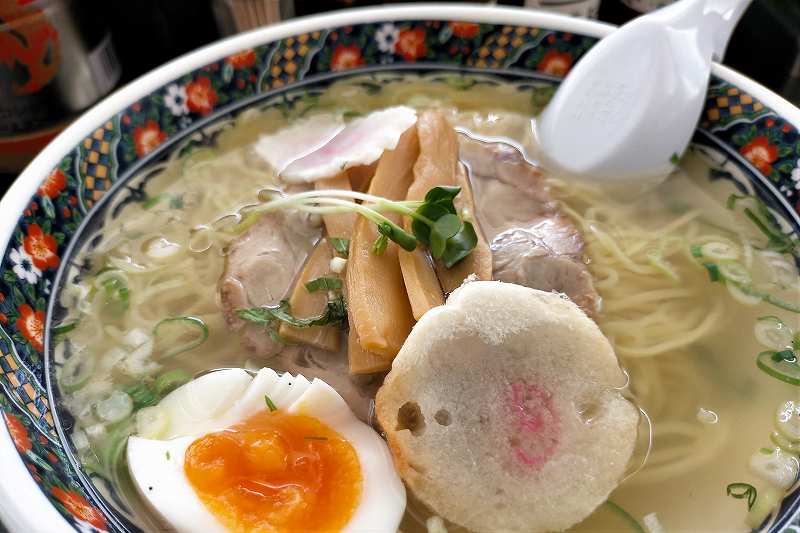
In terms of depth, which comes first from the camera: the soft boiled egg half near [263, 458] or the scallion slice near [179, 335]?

The soft boiled egg half.

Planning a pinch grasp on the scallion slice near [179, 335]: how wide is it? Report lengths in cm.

0.8 centimetres.

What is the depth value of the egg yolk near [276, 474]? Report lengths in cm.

20.1 centimetres.

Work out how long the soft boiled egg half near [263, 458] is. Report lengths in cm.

5.2 centimetres.

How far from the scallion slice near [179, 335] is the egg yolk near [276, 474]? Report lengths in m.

0.051 metres.

